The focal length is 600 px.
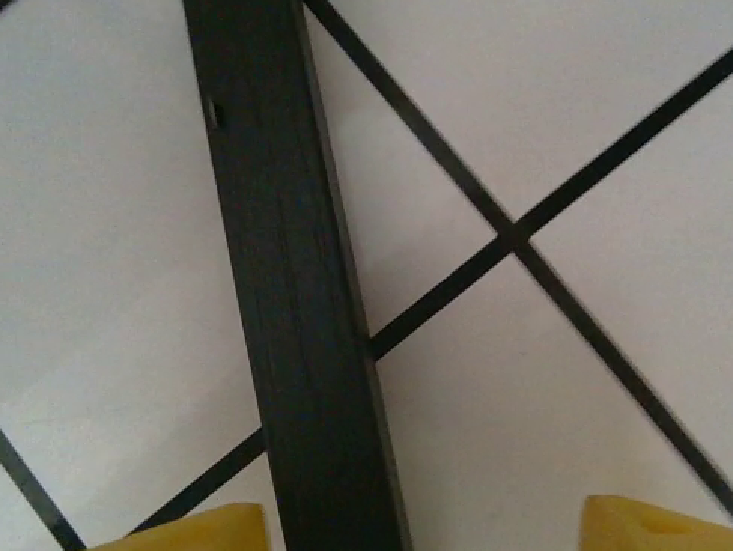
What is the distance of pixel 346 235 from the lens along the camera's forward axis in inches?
4.23

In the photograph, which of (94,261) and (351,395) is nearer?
(351,395)

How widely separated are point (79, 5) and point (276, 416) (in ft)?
0.295

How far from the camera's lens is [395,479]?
0.330 ft

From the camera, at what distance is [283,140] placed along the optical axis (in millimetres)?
102

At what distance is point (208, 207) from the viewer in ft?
0.378

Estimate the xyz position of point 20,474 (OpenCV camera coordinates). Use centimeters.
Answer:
(-6.5, 3.8, 11.4)

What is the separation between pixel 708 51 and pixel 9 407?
146 millimetres

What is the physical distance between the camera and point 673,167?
105mm

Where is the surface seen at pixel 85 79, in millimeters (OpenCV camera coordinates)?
(-54, -38, 121)

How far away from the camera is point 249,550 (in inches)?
3.29

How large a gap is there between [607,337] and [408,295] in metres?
0.036

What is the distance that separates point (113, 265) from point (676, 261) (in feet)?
0.342

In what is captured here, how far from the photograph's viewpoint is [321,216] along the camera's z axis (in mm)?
100

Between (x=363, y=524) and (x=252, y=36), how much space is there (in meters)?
0.084

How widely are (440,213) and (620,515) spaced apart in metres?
0.059

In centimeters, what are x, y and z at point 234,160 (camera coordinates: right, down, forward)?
(-2.2, -1.9, 10.3)

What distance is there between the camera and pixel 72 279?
117 millimetres

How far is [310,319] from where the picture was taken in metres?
0.099
